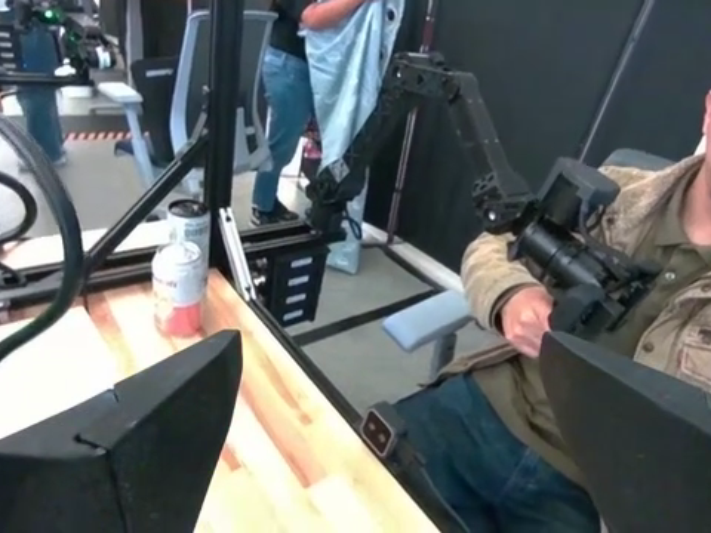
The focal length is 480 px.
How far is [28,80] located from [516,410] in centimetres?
166.9

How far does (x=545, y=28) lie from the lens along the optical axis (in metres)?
1.902

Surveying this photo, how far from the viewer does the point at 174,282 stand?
0.613 metres

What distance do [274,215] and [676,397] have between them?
9.117ft

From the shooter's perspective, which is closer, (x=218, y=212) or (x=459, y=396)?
(x=218, y=212)

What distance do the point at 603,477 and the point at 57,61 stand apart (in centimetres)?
196.3

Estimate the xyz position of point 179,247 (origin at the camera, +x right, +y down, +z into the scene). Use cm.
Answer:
(-23.1, -2.4, 62.9)

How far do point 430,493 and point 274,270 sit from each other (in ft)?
1.667

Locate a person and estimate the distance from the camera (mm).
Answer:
[677, 296], 636 mm

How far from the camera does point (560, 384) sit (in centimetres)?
9.8

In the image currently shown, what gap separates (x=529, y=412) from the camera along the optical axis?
3.010 feet

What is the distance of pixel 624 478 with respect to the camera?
0.259 ft

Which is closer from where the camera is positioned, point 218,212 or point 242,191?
point 218,212

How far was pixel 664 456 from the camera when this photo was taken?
70 mm

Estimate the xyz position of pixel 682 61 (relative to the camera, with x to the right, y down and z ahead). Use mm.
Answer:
(1087, -683, 1595)

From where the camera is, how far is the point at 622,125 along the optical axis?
1772mm

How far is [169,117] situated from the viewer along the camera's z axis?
2.015m

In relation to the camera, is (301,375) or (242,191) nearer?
(301,375)
